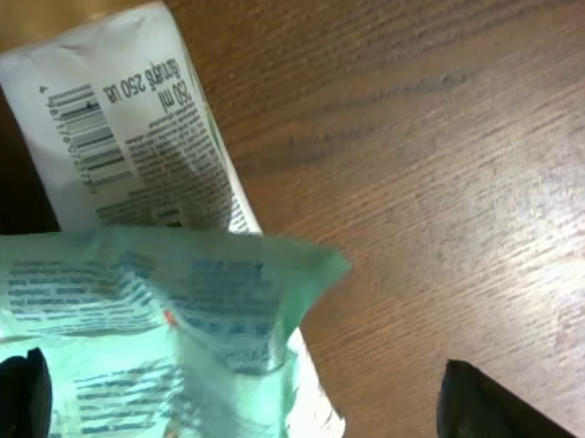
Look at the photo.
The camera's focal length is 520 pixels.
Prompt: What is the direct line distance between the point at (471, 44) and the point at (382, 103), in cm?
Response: 3.4 cm.

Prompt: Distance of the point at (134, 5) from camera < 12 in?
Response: Yes.

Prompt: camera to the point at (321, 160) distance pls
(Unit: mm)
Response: 186 mm.

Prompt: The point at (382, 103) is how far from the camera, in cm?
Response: 18.1 cm.

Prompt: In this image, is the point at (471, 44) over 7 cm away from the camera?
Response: Yes.

